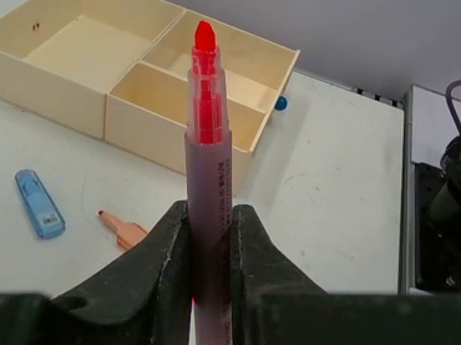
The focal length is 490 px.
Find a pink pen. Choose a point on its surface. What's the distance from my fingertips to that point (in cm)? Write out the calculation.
Where the fingertips would meet: pixel (214, 215), depth ≈ 14.9 cm
Pink pen: pixel (207, 127), depth ≈ 11.1 cm
Ahead = object depth - fingertip depth = 11.1 - 14.9 = -3.8 cm
Right of the fingertips ≈ 0.0 cm
Down from the fingertips ≈ -2.4 cm
Distance = √(ahead² + right² + down²) = √((-3.8)² + 0.0² + (-2.4)²) = 4.5 cm
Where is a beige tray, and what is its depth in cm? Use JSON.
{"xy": [94, 55], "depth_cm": 66.8}
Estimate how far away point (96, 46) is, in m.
0.68
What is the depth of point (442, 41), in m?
0.73
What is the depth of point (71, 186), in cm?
51.1
